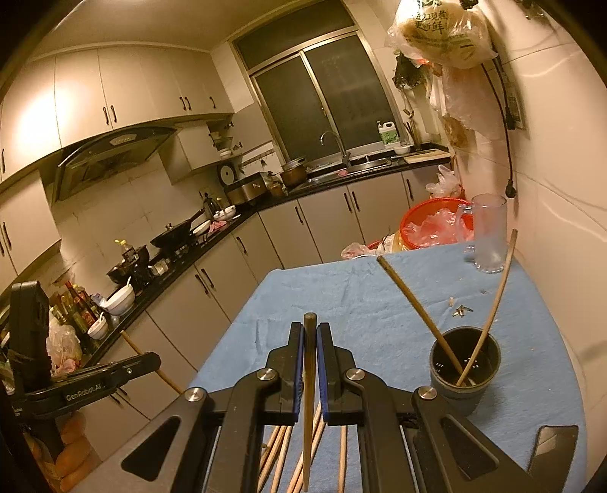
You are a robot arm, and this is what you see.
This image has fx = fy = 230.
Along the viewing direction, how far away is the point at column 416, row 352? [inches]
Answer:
I'd estimate 12.5 in.
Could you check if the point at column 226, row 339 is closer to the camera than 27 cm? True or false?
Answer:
false
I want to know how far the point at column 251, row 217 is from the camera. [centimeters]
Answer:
Estimated at 167.4 cm.
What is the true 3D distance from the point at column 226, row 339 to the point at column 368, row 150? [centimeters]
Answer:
It's about 186.1 cm.
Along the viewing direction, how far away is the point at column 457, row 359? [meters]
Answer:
0.227 m or so.
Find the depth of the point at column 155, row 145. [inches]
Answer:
Its depth is about 45.9 in.
